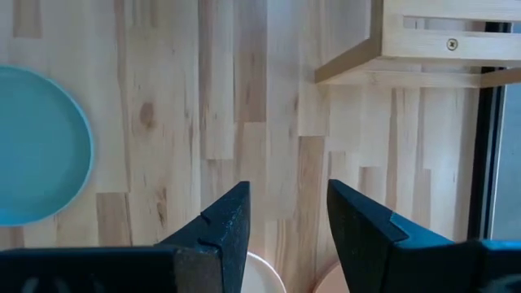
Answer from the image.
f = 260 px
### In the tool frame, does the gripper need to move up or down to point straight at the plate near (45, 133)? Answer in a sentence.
In the gripper's own frame, the vertical direction toward the plate near (45, 133) is down.

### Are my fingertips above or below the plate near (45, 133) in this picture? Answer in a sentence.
In the picture, the fingertips are below the plate near (45, 133).

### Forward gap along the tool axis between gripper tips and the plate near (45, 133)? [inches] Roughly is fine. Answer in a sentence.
The approach depth from the fingertips to the plate near (45, 133) is about 8 inches.

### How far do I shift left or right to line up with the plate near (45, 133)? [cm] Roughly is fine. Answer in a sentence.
The side-to-side move that centers the gripper on the plate near (45, 133) is 28 centimeters to the left.

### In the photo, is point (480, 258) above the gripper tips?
No.

